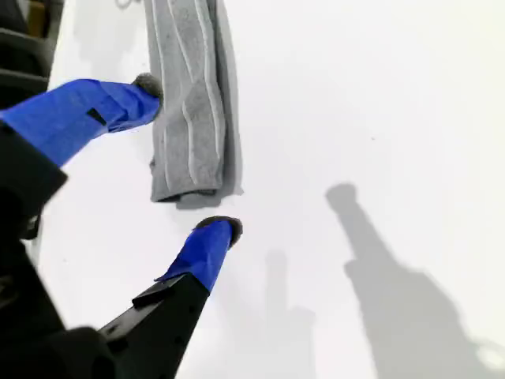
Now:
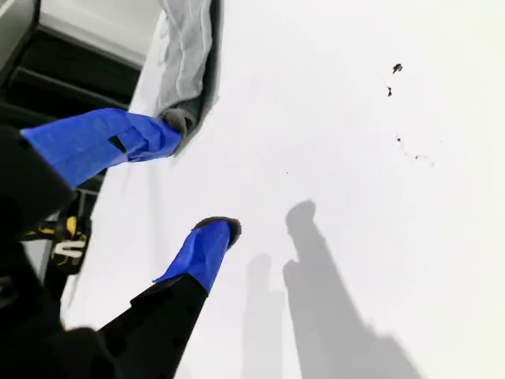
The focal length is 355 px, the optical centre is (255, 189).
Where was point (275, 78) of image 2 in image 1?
[344, 42]
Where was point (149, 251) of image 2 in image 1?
[179, 212]
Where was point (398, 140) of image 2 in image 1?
out of view
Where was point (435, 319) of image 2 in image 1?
out of view
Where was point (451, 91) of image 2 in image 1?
out of view
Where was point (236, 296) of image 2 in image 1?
[331, 251]
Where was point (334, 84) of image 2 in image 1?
[434, 57]
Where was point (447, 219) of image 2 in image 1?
out of view
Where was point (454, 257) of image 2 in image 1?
out of view
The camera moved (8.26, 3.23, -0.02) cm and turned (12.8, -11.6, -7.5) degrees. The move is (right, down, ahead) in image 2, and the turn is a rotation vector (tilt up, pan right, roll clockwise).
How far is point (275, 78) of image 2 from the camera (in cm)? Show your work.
Same point in image 1: (344, 42)
Lens distortion: small
Corrected for the turn = (344, 42) rotated by (-12.8, 11.6, 7.5) degrees = (431, 138)
Shift in x = 431 − 275 = 156 px
Pixels from centre = 431 − 255 = 176 px
Depth = (focal length × move right − pixels from centre × move ahead) / shift = (355 × 8.26 − 176 × (-0.02)) / 156 = (2932.3 − (-3.52)) / 156 = 2935.82 / 156 = 18.8 cm
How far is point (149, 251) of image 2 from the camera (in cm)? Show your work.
Same point in image 1: (179, 212)
Lens distortion: small
Corrected for the turn = (179, 212) rotated by (-12.8, 11.6, 7.5) degrees = (243, 287)
Shift in x = 243 − 149 = 94 px
Pixels from centre = 243 − 255 = -12 px
Depth = (focal length × move right − pixels from centre × move ahead) / shift = (355 × 8.26 − (-12) × (-0.02)) / 94 = (2932.3 − 0.24) / 94 = 2932.06 / 94 = 31.2 cm
